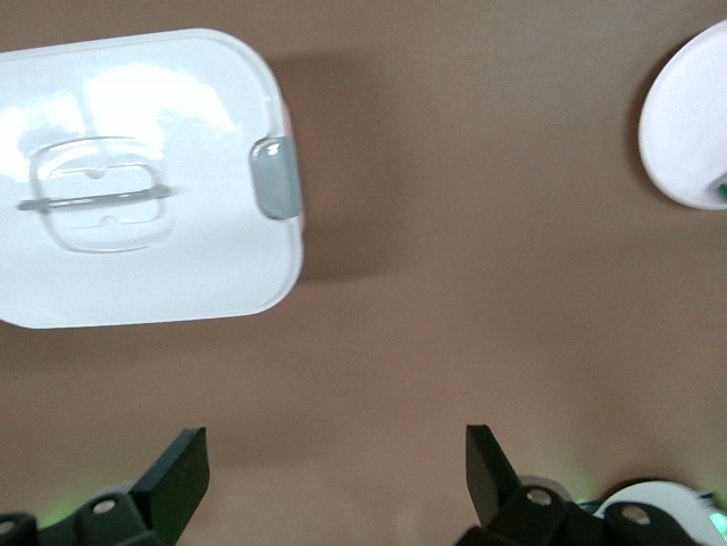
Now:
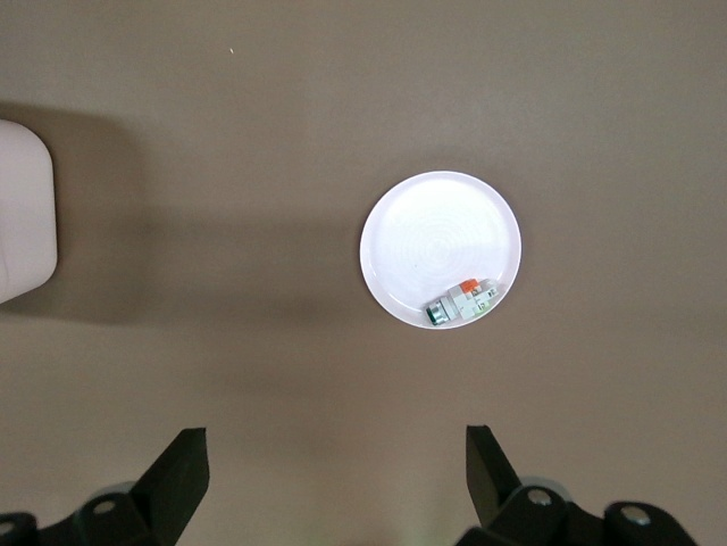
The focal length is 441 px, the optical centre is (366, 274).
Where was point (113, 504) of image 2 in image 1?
on the gripper
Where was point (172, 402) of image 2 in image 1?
[432, 345]
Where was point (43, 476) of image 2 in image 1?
[308, 443]
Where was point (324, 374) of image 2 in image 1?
[595, 285]
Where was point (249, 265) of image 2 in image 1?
[506, 182]
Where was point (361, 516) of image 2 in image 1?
[642, 430]
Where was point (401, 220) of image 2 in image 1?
[679, 92]
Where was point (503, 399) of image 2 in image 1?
out of view
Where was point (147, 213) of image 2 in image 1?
[390, 149]
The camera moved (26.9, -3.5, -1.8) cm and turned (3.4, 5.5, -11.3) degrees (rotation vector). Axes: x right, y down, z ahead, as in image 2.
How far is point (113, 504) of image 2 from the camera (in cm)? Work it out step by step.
Same point in image 1: it moves with the camera, so can't triangulate
Depth ≈ 10.4 cm
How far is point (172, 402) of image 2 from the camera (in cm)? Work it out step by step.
Same point in image 1: (432, 345)
Lens distortion: small
Corrected for the turn = (432, 345) rotated by (-3.4, -5.5, 11.3) degrees = (372, 379)
Shift in x = 372 − 172 = 200 px
Pixels from centre = 372 − 366 = 6 px
Depth = (focal length × move right − pixels from centre × move ahead) ÷ shift = (441 × 26.9 − 6 × (-1.8)) ÷ 200 = (11862.9 − (-10.8)) ÷ 200 = 11873.7 ÷ 200 = 59.4 cm
